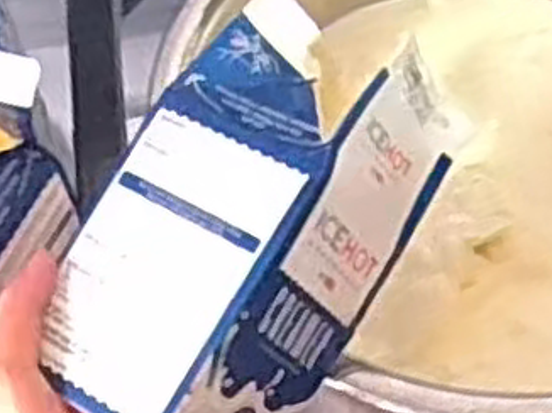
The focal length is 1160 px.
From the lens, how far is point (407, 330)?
0.50 m

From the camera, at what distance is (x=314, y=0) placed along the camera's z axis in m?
0.58

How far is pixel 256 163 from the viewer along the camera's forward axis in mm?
376

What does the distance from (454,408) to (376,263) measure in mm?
62

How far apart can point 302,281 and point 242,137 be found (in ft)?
0.17

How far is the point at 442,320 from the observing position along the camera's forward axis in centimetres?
50.2

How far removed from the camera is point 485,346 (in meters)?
0.50

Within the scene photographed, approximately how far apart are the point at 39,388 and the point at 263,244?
3.23 inches

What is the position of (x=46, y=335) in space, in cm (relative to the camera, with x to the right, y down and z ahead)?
(-7.3, 4.1, 37.6)

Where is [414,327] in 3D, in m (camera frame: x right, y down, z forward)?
(0.060, 0.052, 0.501)

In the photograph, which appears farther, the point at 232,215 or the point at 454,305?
the point at 454,305

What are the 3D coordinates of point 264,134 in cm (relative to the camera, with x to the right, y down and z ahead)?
(-0.4, -2.4, 38.2)

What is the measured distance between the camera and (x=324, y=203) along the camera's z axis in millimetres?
376

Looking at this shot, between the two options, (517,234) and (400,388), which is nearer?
(400,388)

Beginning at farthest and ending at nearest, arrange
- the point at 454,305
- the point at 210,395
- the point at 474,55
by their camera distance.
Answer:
the point at 474,55 > the point at 454,305 > the point at 210,395

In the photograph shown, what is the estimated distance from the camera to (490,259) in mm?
518

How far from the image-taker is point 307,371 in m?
0.40

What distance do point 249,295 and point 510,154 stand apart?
22.4cm

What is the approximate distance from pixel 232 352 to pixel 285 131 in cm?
7.4

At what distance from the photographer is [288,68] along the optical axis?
0.41 metres

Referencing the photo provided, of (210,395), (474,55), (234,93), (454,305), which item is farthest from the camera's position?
(474,55)
